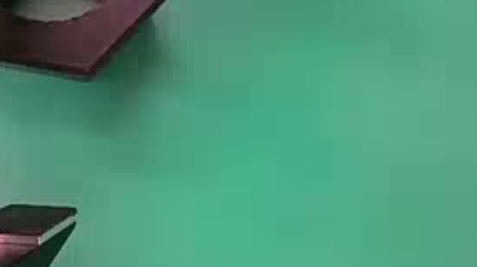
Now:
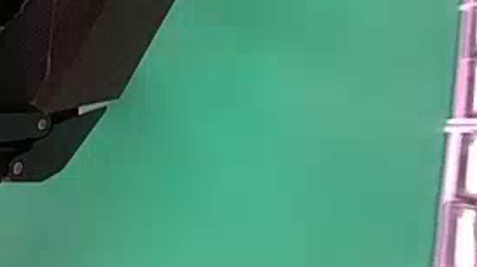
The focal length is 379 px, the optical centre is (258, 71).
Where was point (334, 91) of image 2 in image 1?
[420, 121]
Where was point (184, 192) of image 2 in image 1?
[237, 227]
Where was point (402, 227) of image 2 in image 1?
out of view
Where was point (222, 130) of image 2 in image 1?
[286, 159]
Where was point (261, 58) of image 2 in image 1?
[337, 79]
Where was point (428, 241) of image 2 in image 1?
out of view
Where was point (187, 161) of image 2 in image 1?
[244, 192]
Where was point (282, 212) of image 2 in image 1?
[346, 257]
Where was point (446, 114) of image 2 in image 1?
out of view
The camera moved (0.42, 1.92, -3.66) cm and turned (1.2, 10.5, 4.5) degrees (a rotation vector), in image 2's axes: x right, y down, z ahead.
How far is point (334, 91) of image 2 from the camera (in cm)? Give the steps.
Same point in image 1: (420, 121)
Lens distortion: small
With the camera's turn undone = (420, 121) rotated by (-1.2, -10.5, -4.5) degrees = (347, 116)
Parallax in y = 116 − 91 = 25 px
Pixels from centre = 116 − 71 = 45 px
Depth = (focal length × move down − pixels from centre × move ahead) / parallax = (379 × 1.92 − 45 × (-3.66)) / 25 = (727.68 − (-164.7)) / 25 = 892.38 / 25 = 35.7 cm
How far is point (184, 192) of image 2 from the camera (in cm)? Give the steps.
Same point in image 1: (237, 227)
Lens distortion: small
With the camera's turn undone = (237, 227) rotated by (-1.2, -10.5, -4.5) degrees = (179, 244)
Parallax in y = 244 − 192 = 52 px
Pixels from centre = 244 − 71 = 173 px
Depth = (focal length × move down − pixels from centre × move ahead) / parallax = (379 × 1.92 − 173 × (-3.66)) / 52 = (727.68 − (-633.18)) / 52 = 1360.86 / 52 = 26.2 cm
